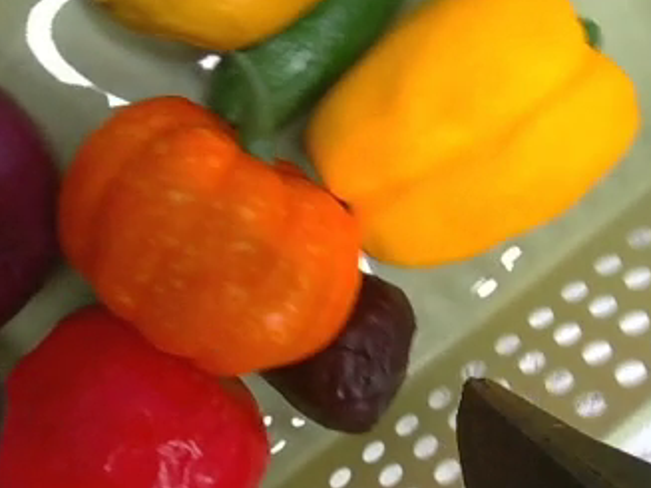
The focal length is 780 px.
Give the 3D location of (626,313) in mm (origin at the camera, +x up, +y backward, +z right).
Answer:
(-22, -252, 94)

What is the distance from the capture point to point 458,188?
21.3 centimetres

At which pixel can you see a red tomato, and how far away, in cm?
(128,445), 18.9 cm

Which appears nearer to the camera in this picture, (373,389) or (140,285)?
(140,285)

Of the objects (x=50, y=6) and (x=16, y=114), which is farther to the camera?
(x=50, y=6)

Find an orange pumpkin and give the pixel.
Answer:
(208, 234)

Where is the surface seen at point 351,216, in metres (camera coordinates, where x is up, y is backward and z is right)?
(0.007, -0.210, 0.006)

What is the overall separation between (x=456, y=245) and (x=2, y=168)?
123mm

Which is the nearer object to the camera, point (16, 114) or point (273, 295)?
point (273, 295)

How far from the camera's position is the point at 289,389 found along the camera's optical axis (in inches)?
9.31

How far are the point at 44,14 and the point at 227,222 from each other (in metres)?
0.101

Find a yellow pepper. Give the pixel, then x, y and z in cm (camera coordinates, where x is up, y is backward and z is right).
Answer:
(474, 110), at (3.3, -20.4, 3.7)

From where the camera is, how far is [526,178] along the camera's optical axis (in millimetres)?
213

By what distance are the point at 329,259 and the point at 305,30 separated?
0.070 meters

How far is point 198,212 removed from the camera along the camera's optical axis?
0.177m

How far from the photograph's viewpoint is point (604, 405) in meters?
0.228

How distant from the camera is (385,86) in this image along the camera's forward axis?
20.6 cm

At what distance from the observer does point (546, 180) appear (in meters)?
0.214

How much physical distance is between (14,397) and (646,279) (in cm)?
19.7

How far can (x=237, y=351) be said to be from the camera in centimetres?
18.7
